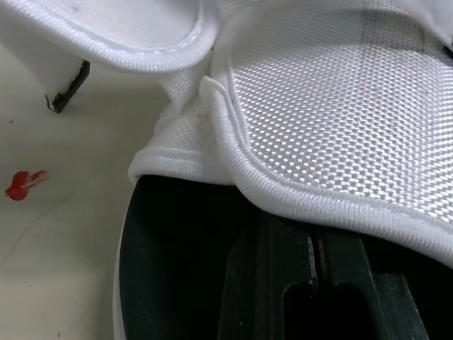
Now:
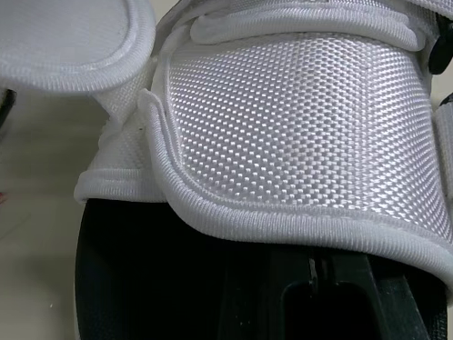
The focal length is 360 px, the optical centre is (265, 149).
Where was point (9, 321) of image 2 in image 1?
[56, 289]
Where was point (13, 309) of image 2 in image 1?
[59, 278]
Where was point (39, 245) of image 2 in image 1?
[82, 221]
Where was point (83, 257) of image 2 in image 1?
[131, 232]
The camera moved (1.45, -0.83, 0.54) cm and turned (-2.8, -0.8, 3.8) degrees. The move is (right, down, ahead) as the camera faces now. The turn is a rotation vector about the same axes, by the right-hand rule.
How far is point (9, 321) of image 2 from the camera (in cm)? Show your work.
Match in image 1: (56, 289)
Lens distortion: too large to triangulate
Depth by eye ~ 9.3 cm
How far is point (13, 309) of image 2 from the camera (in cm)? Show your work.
Match in image 1: (59, 278)
Lens distortion: too large to triangulate
Depth by eye ~ 9.5 cm
